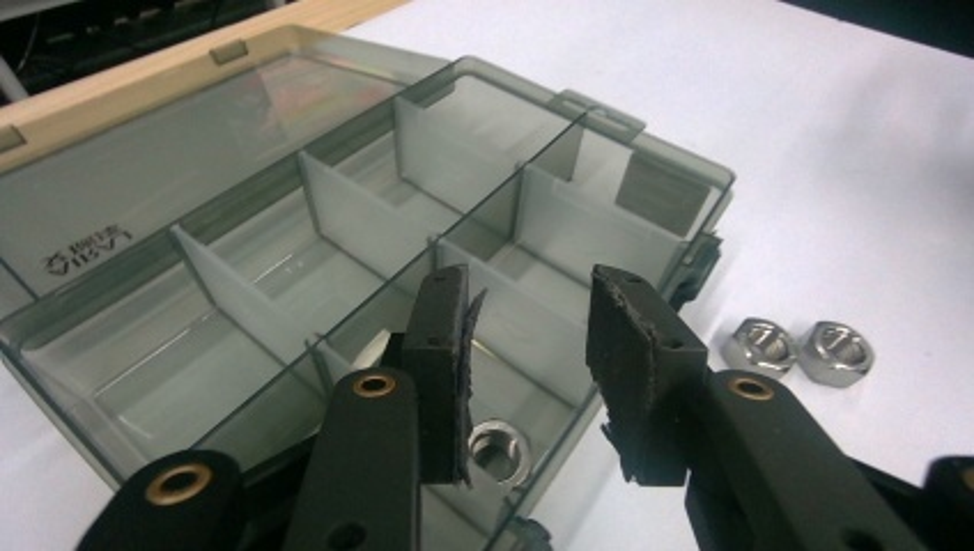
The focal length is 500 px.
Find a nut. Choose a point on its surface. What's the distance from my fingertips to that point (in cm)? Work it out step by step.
Where the fingertips would meet: pixel (529, 308), depth ≈ 11.4 cm
Nut: pixel (759, 350), depth ≈ 17.6 cm
Ahead = object depth − fingertip depth = 17.6 − 11.4 = 6.2 cm
Right of the fingertips ≈ 8.7 cm
Down from the fingertips ≈ 1.9 cm
Distance = √(ahead² + right² + down²) = √(6.2² + 8.7² + 1.9²) = 10.9 cm
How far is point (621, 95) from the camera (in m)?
0.297
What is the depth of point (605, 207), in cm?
16.9
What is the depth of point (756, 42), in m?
0.359
